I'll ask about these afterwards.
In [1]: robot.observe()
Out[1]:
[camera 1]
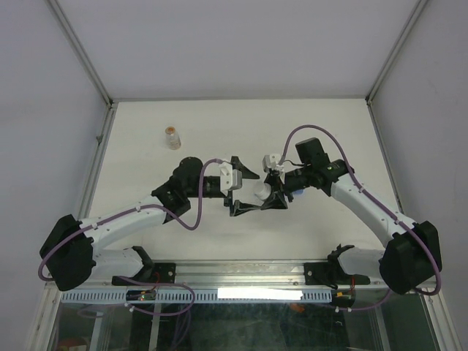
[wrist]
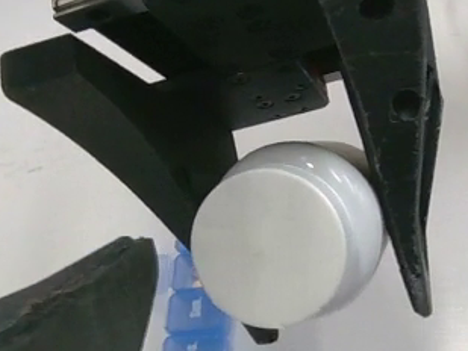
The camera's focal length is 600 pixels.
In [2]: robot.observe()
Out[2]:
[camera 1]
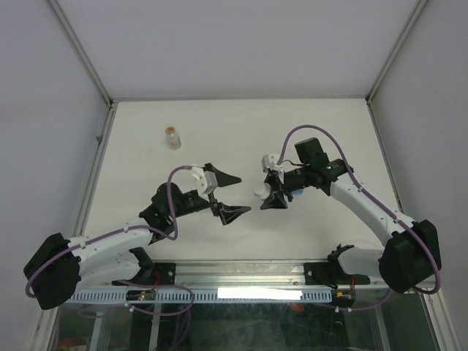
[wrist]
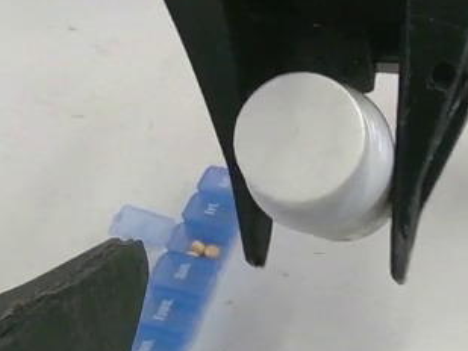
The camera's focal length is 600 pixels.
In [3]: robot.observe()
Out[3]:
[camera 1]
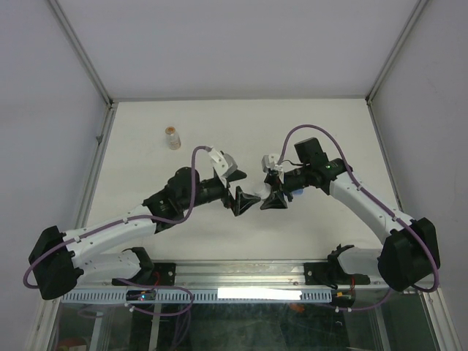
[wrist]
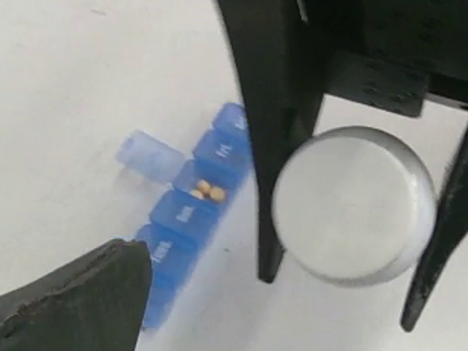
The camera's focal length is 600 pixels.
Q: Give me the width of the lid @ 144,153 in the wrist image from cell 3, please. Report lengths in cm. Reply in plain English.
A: About 2.8 cm, judging by the image.
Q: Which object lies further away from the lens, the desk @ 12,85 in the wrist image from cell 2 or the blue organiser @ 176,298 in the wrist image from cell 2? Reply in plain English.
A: The desk is further away.
